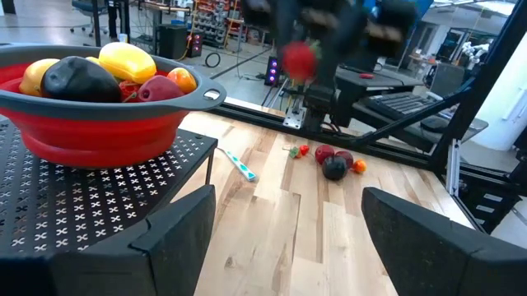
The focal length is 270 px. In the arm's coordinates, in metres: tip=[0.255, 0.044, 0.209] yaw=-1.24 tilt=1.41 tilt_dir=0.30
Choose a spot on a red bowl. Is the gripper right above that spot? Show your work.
Red bowl: pixel (90, 123)
Where the gripper would land: below the picture
Gap right in the picture: about -0.130 m
Gap up in the picture: about 0.085 m
Picture right, in the arm's axes = (cos(yaw), sin(yaw)) = (cos(-1.24), sin(-1.24)) = (0.325, -0.946)
Picture up, in the arm's axes = (-sin(yaw), cos(yaw)) = (0.946, 0.325)
Move = gap right * picture right + gap up * picture up = -0.130 * (0.325, -0.946) + 0.085 * (0.946, 0.325) = (0.038, 0.151) m
Goal = tip + move = (0.255, 0.044) + (0.038, 0.151) = (0.293, 0.195) m
Length of the move = sqrt(0.038^2 + 0.151^2) = 0.156 m
Lined up (within 0.02 m)? 0.156 >= 0.02, so no
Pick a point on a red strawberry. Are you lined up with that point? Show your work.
Red strawberry: pixel (298, 60)
Where the gripper would land: below the picture
Gap right in the picture: about 0.011 m
Gap up in the picture: about 0.146 m
Picture right, in the arm's axes = (cos(yaw), sin(yaw)) = (cos(-1.24), sin(-1.24)) = (0.325, -0.946)
Picture up, in the arm's axes = (-sin(yaw), cos(yaw)) = (0.946, 0.325)
Move = gap right * picture right + gap up * picture up = 0.011 * (0.325, -0.946) + 0.146 * (0.946, 0.325) = (0.142, 0.037) m
Goal = tip + move = (0.255, 0.044) + (0.142, 0.037) = (0.397, 0.081) m
Length of the move = sqrt(0.142^2 + 0.037^2) = 0.147 m
Lined up (within 0.02 m)? 0.147 >= 0.02, so no
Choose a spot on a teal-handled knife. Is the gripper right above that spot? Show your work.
Teal-handled knife: pixel (239, 164)
Where the gripper would land: below the picture
Gap right in the picture: about -0.023 m
Gap up in the picture: about 0.293 m
Picture right, in the arm's axes = (cos(yaw), sin(yaw)) = (cos(-1.24), sin(-1.24)) = (0.325, -0.946)
Picture up, in the arm's axes = (-sin(yaw), cos(yaw)) = (0.946, 0.325)
Move = gap right * picture right + gap up * picture up = -0.023 * (0.325, -0.946) + 0.293 * (0.946, 0.325) = (0.270, 0.117) m
Goal = tip + move = (0.255, 0.044) + (0.270, 0.117) = (0.525, 0.161) m
Length of the move = sqrt(0.270^2 + 0.117^2) = 0.294 m
Lined up (within 0.02 m)? 0.294 >= 0.02, so no
